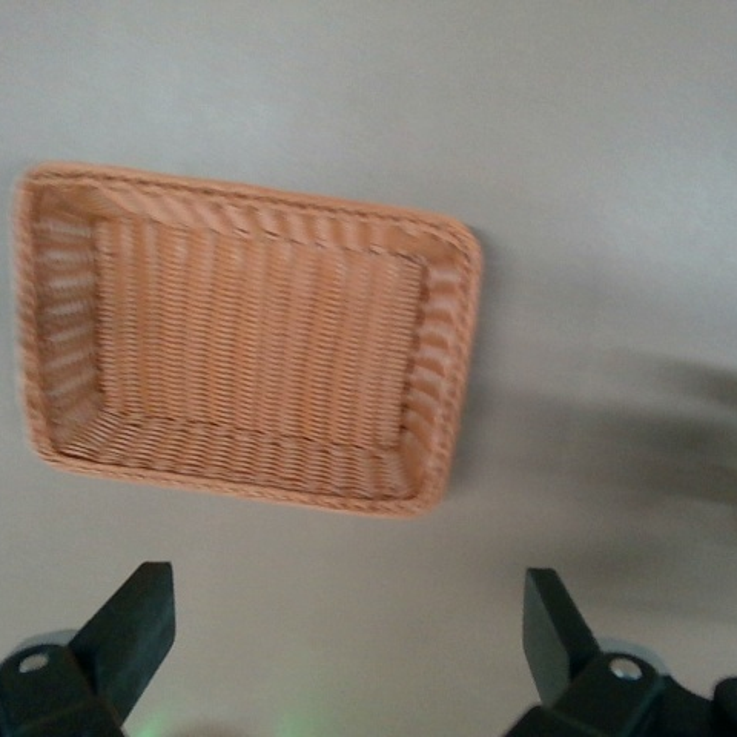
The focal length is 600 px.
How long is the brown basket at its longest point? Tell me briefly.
Looks like 34.6 cm.
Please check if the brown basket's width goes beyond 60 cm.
No.
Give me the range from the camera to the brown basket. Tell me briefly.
51.5 cm, roughly.
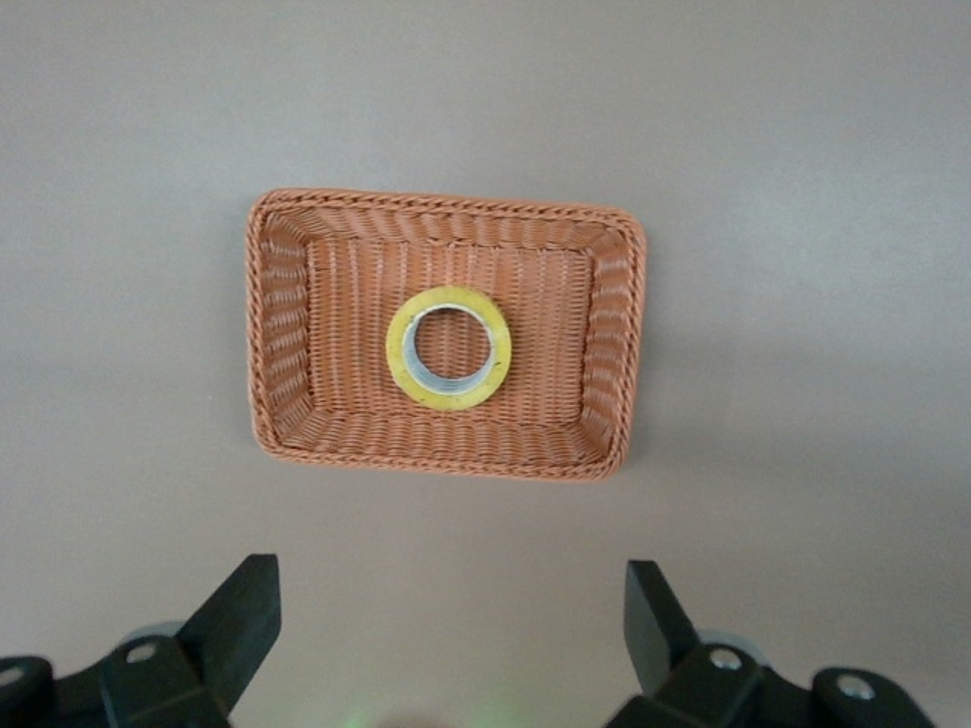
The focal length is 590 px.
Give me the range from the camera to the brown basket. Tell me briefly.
56.5 cm, roughly.
